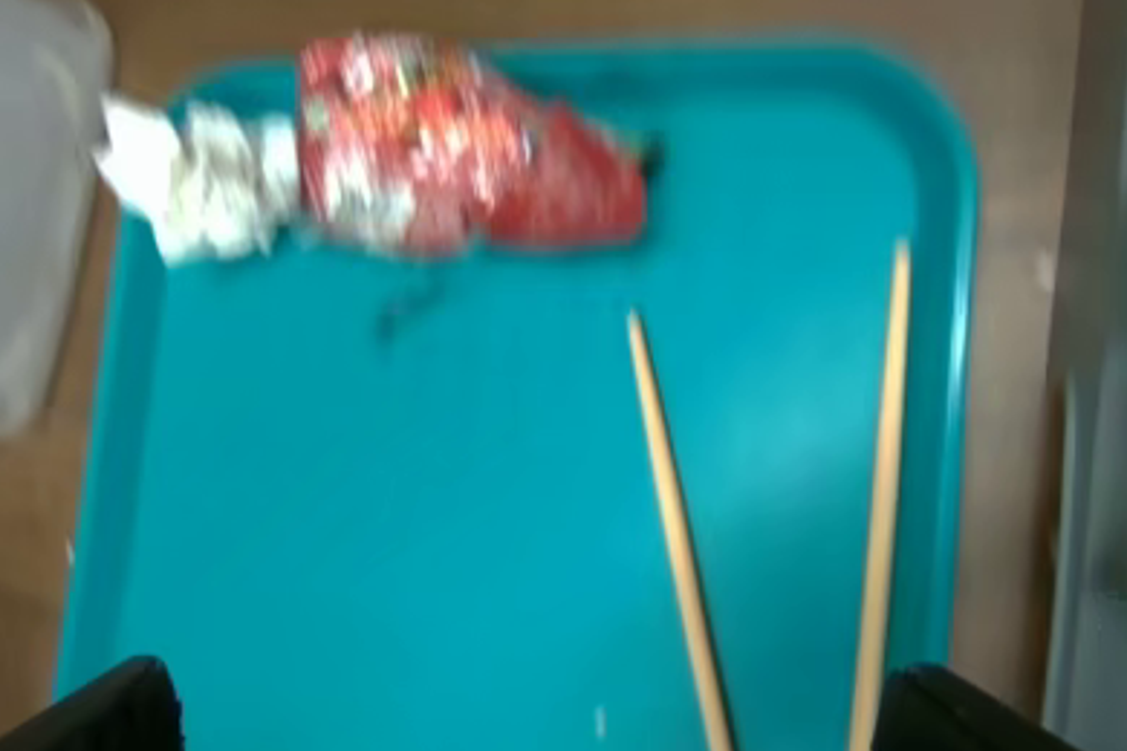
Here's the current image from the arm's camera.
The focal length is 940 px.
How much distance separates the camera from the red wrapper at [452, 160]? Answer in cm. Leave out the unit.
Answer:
30.2
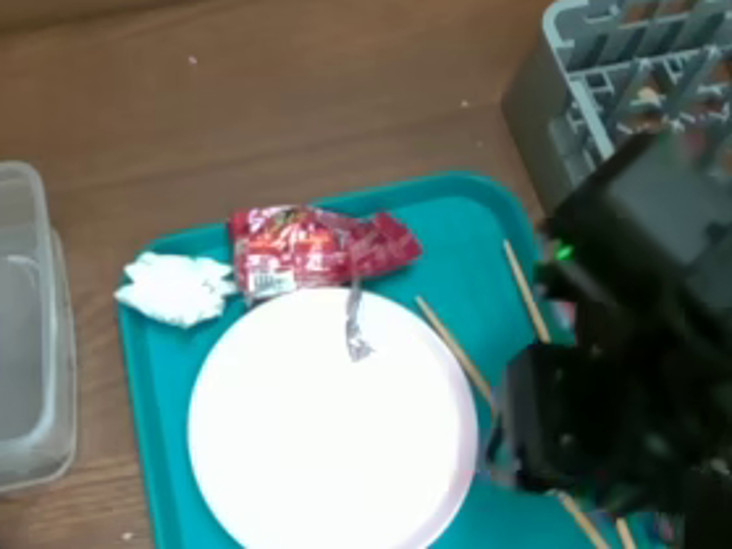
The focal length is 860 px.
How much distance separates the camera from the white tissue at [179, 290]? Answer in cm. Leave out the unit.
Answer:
57.8
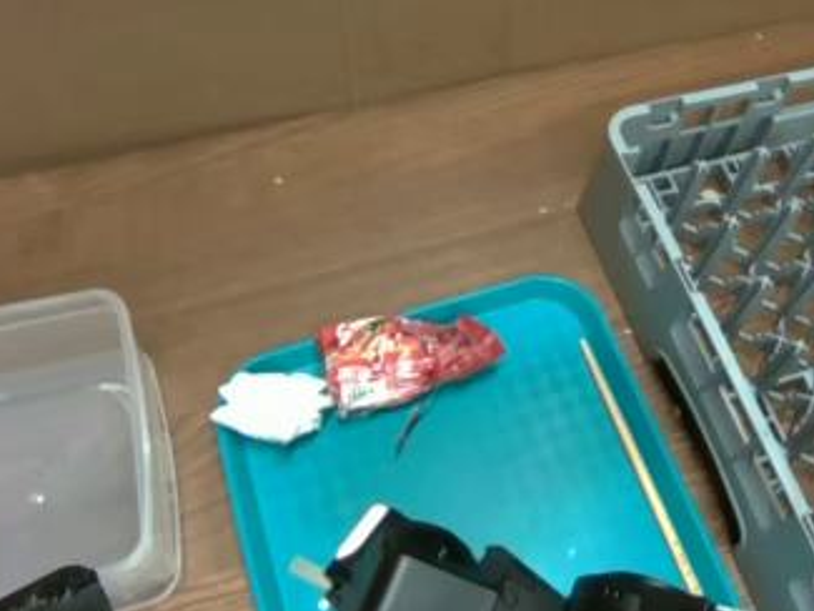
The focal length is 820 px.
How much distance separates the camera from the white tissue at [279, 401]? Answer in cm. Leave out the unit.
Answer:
56.8
